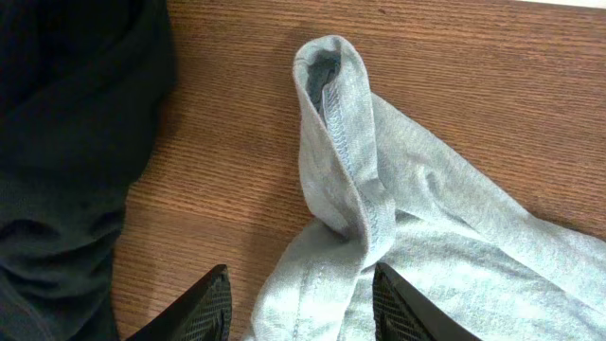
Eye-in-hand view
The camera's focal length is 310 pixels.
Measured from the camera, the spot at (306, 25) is 7.0 inches away.
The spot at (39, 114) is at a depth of 5.5 inches.
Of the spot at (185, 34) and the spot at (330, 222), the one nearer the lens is the spot at (330, 222).
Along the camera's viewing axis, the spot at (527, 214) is 6.0 inches out.
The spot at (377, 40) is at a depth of 6.8 inches.
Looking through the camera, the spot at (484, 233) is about 6.0 inches away.
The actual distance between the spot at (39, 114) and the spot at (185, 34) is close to 3.4 inches.
